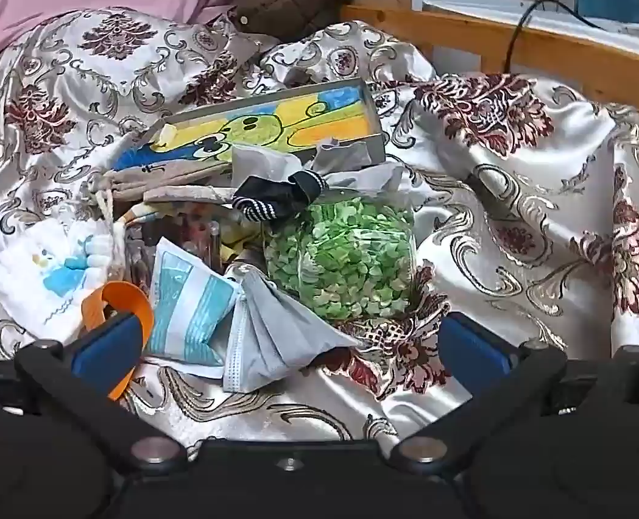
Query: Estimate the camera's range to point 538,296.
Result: Point 538,296 sits about 367 millimeters away.
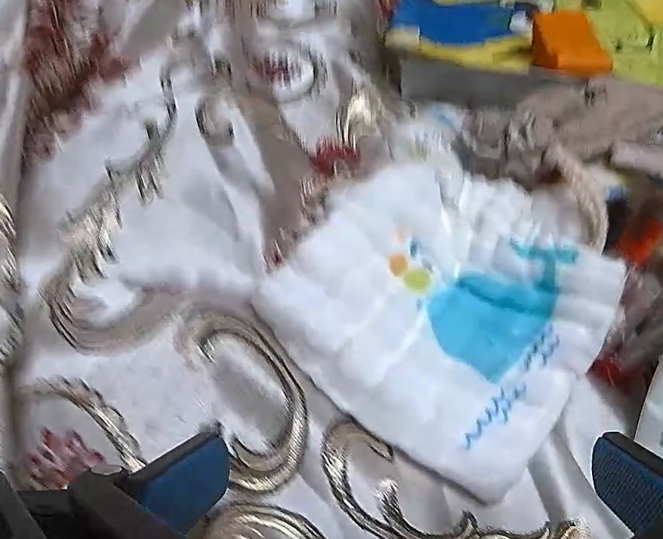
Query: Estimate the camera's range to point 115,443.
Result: Point 115,443 sits about 187 millimeters away.
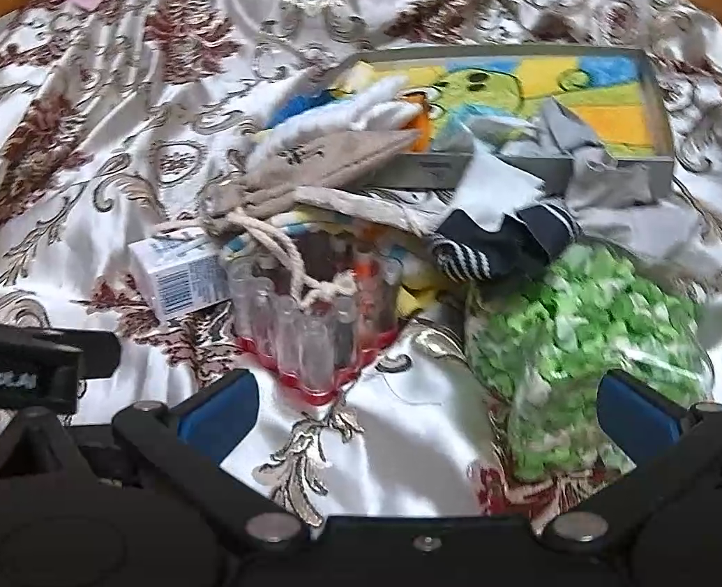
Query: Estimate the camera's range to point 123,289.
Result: Point 123,289 sits about 382 millimeters away.
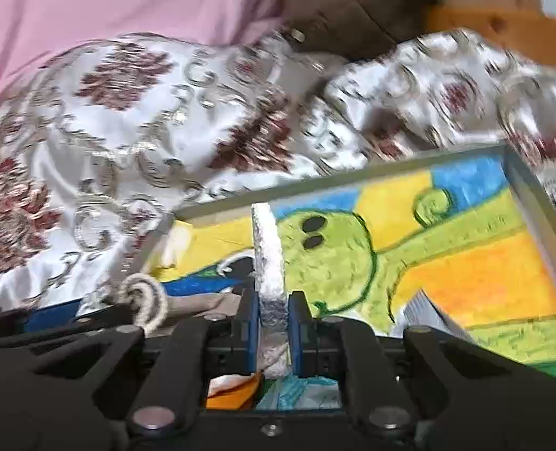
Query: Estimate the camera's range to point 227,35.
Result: Point 227,35 sits about 834 millimeters away.
